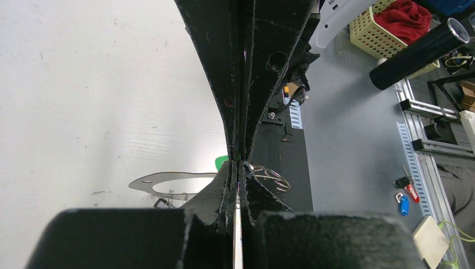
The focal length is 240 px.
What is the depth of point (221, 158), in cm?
43.0
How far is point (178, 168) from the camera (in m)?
0.395
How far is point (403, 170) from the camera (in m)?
0.621
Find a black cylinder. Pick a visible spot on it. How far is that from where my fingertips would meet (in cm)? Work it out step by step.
Where the fingertips would meet: at (238, 166), depth ≈ 14.9 cm
Black cylinder: at (447, 36), depth ≈ 53.9 cm
Forward = object depth - fingertip depth = 53.9 - 14.9 = 39.0 cm
Right of the fingertips ≈ 46.6 cm
Down from the fingertips ≈ -24.2 cm
Straight-line distance = sqrt(forward^2 + right^2 + down^2) = sqrt(39.0^2 + 46.6^2 + (-24.2)^2) = 65.4 cm
